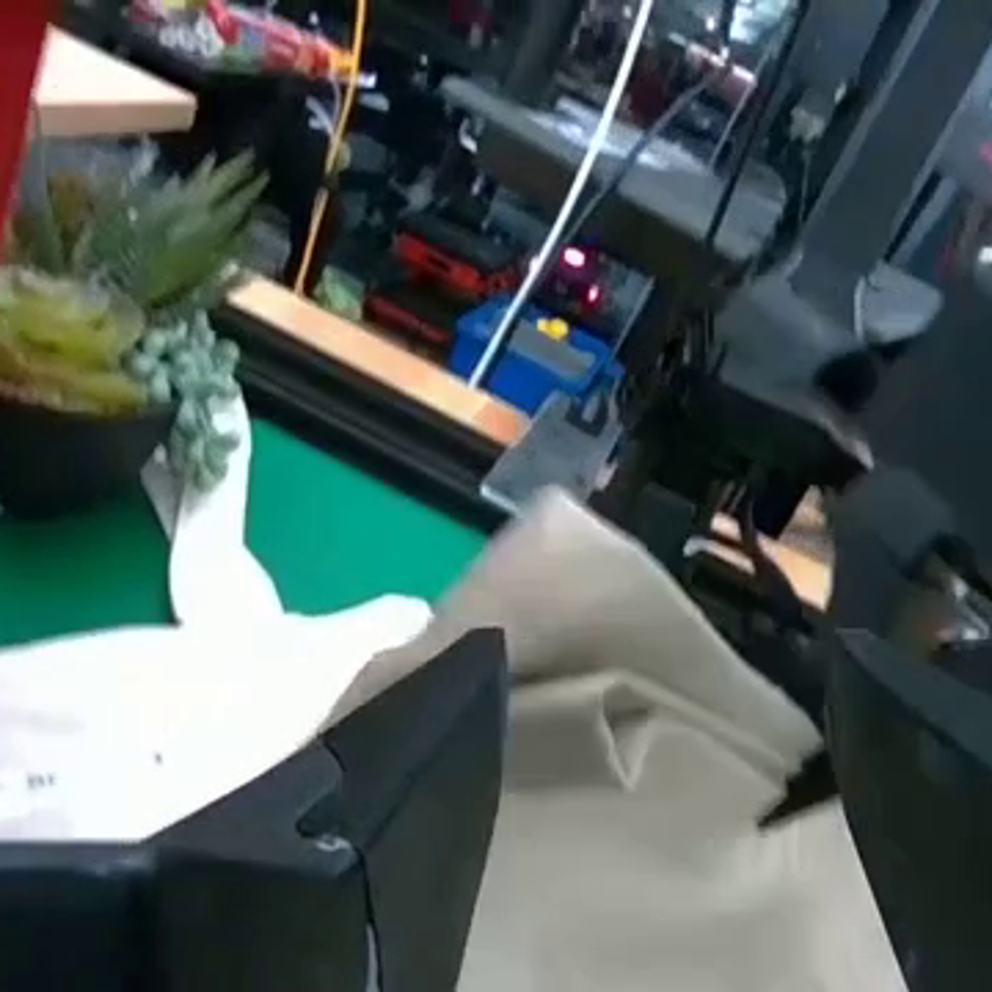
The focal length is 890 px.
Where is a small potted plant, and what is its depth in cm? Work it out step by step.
Position in the image: (103, 370)
Edge pixels: (91, 503), (123, 168)
Apparent span = √((123 − 91)² + (503 − 168)²) = 337 px
Physical span ≈ 12.1 cm
Depth = focal length × physical span ÷ apparent span = 890 × 12.1 ÷ 337 = 32.0 cm
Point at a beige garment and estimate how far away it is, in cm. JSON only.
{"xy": [648, 927], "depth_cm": 21.3}
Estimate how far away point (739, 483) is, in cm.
43.4
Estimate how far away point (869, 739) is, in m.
0.090
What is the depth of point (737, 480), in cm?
43.1
